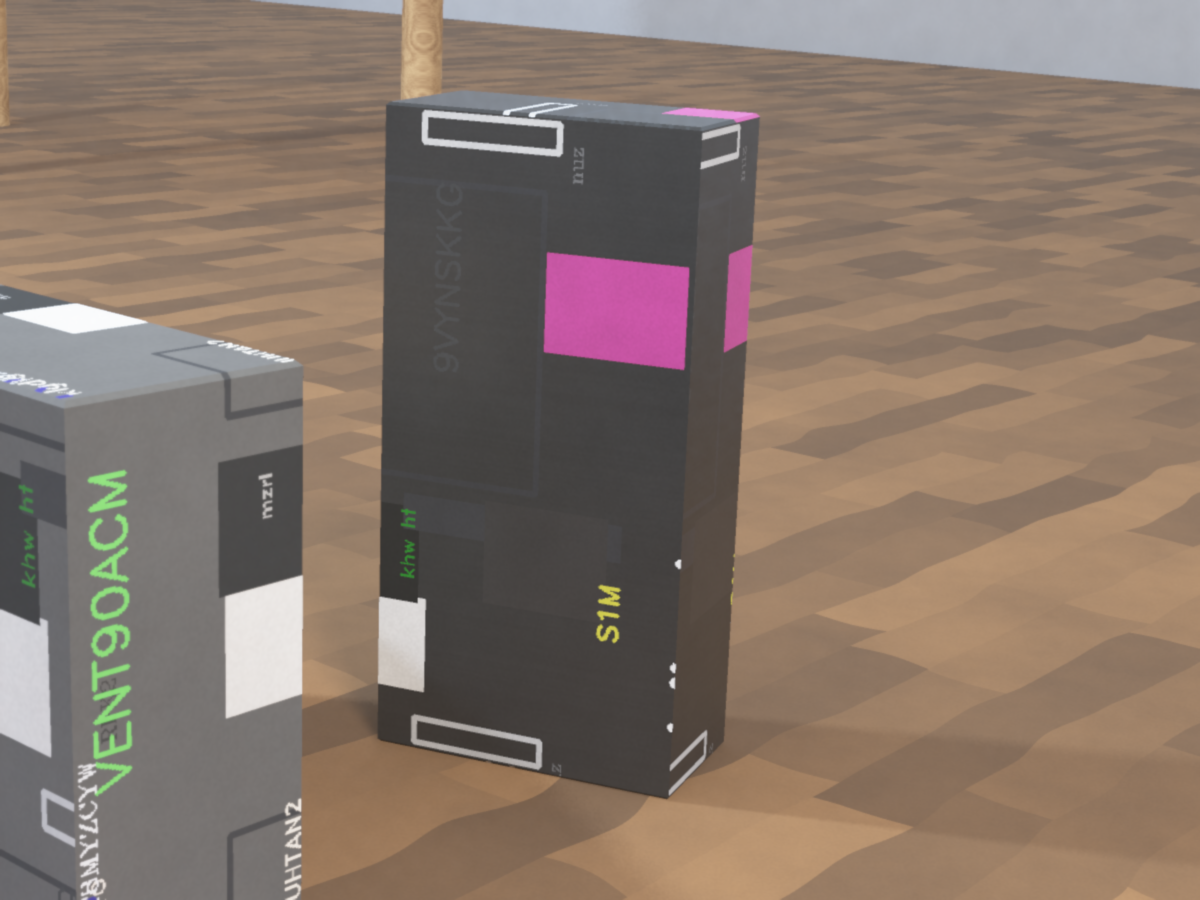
Q1. Give the depth of the box at [562, 431] relative to the camera.
A1. 54.0 cm.

Q2. How far is point [550, 393] from where the picture was taken?
A2. 53.9 cm.

Q3. Please report the distance between the lens and point [30, 315].
A3. 32.3 cm.

